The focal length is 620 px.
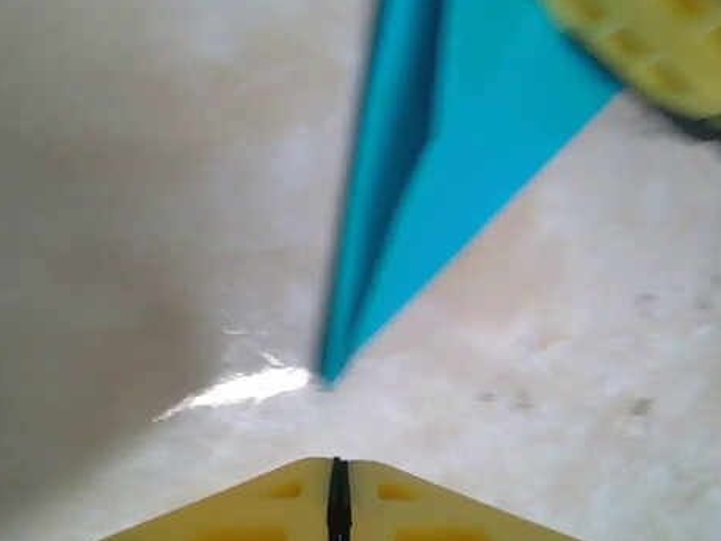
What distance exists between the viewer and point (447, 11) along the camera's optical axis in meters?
0.118

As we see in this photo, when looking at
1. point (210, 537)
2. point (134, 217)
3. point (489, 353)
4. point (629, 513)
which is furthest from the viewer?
point (629, 513)

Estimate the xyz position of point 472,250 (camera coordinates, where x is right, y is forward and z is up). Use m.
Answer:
(0.025, 0.139, 0.005)

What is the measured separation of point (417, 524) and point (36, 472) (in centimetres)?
6.0

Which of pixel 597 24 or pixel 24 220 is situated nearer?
pixel 24 220

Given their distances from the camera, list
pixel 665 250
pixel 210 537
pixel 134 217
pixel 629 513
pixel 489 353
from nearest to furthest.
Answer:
pixel 210 537, pixel 134 217, pixel 489 353, pixel 665 250, pixel 629 513

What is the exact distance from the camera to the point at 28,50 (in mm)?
80

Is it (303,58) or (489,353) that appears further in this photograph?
(489,353)

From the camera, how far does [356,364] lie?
0.126 m

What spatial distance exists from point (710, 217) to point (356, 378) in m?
0.141

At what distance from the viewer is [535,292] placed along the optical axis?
6.13 inches

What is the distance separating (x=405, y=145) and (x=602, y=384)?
107 mm

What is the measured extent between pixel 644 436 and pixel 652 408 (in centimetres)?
1.0

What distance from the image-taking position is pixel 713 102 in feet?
0.398

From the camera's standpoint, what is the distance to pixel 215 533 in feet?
0.232

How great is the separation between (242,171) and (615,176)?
0.108 m

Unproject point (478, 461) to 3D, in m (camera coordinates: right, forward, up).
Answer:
(0.030, 0.157, -0.048)

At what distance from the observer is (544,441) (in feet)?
0.567

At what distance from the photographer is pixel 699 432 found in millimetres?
233

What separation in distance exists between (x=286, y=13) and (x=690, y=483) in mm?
231

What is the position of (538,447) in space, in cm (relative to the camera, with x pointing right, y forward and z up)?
(4.9, 17.1, -4.9)

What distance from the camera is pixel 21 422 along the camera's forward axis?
0.090 m

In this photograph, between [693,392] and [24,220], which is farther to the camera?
[693,392]
